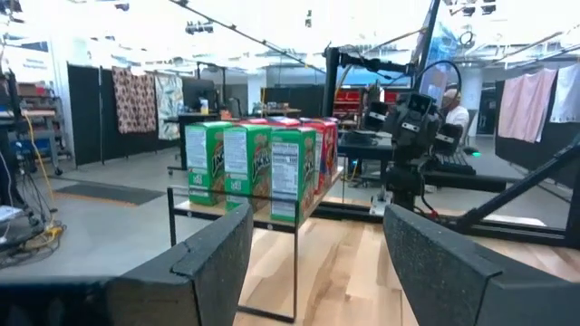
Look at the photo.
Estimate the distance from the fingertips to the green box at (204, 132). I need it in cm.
~35.0 centimeters
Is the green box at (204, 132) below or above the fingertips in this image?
above
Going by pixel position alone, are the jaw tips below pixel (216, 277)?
no
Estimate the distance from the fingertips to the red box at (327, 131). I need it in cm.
~40.5 centimeters
